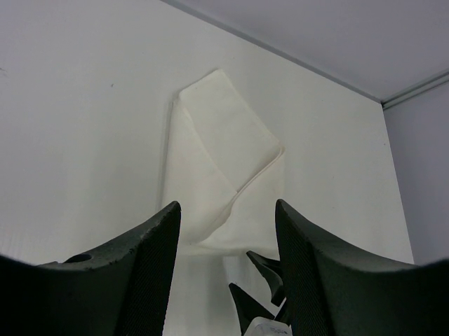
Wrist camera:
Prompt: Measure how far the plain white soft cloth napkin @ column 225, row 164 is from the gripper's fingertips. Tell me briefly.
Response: Around 12.8 inches, I'd say.

